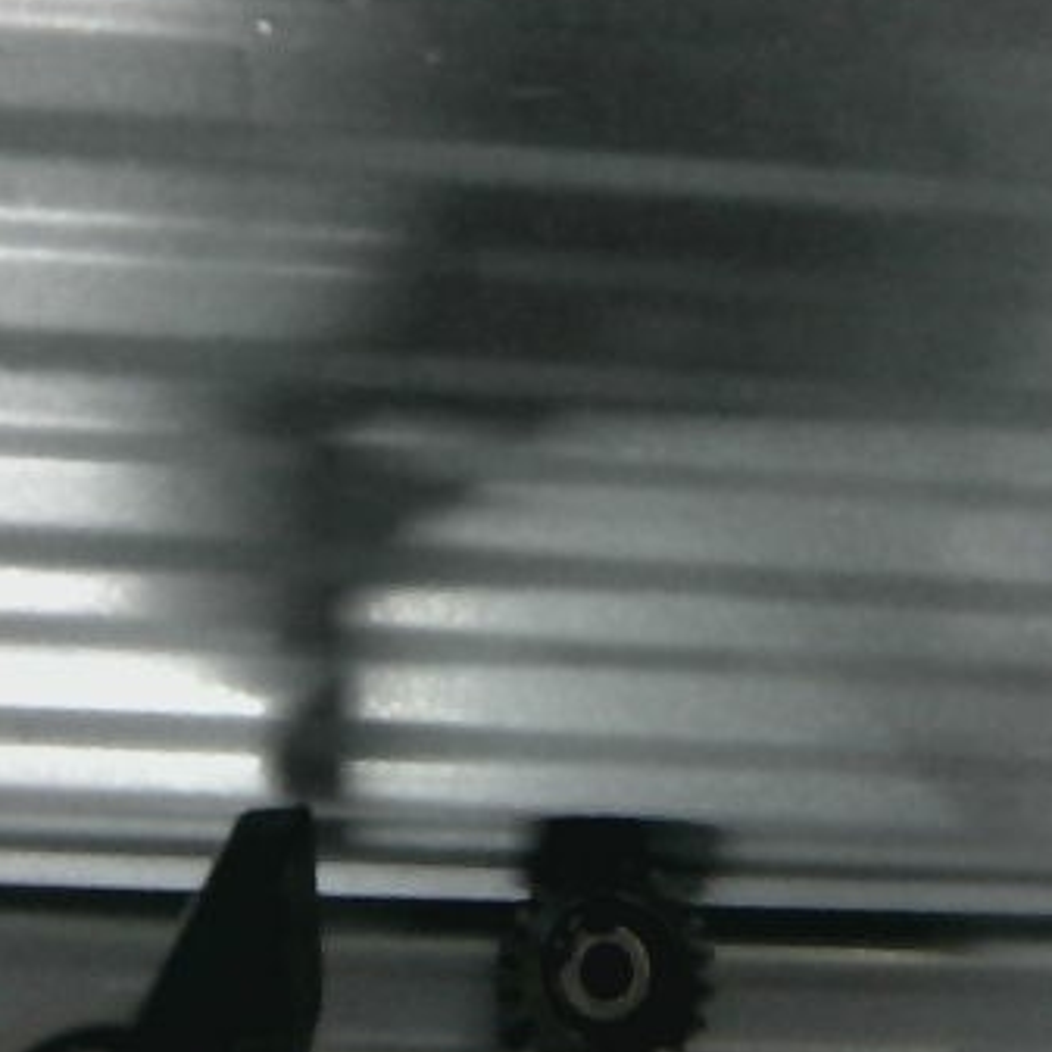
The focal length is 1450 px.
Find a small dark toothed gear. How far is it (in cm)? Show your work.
Location: (600, 953)
Edge pixels: (501, 947), (707, 947)
Apparent size = 707 - 501 = 206 px
Real size ≈ 2.1 cm
Distance from the camera = focal length × real size / apparent size = 1450 × 2.1 / 206 = 14.8 cm
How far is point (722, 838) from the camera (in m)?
0.155
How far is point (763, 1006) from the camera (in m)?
0.157
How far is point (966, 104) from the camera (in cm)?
12.8
